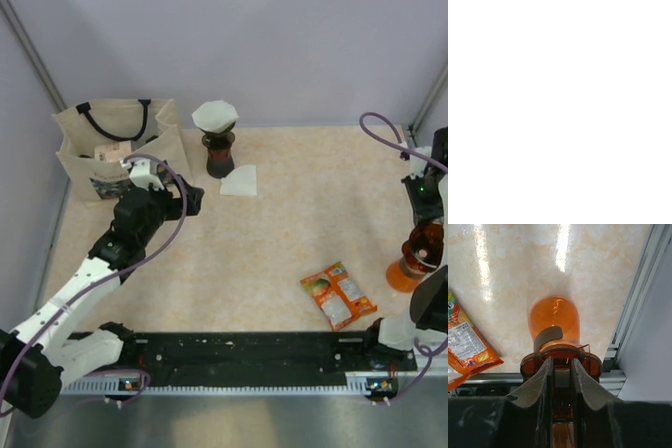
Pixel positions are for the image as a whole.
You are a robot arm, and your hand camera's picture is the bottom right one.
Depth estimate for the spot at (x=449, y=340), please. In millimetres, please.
301mm
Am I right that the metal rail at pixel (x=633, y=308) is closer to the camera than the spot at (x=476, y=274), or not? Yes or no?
no
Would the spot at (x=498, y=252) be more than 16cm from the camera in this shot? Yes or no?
yes
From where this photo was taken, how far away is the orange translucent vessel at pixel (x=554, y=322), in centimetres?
26.1cm
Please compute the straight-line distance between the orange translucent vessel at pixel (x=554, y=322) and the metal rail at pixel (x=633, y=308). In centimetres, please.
18.7cm
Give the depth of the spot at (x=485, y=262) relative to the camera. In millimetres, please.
263mm
